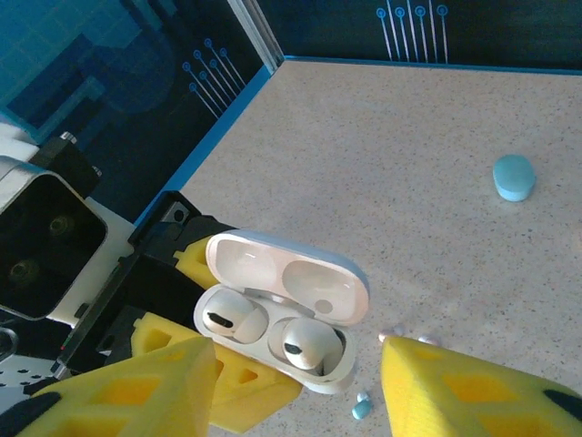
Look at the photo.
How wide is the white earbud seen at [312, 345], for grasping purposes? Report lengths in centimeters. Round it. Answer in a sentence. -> It measures about 2 cm.
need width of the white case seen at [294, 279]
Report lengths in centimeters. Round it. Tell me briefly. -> Approximately 5 cm.
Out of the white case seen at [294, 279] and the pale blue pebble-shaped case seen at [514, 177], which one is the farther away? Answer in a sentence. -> The pale blue pebble-shaped case is deeper.
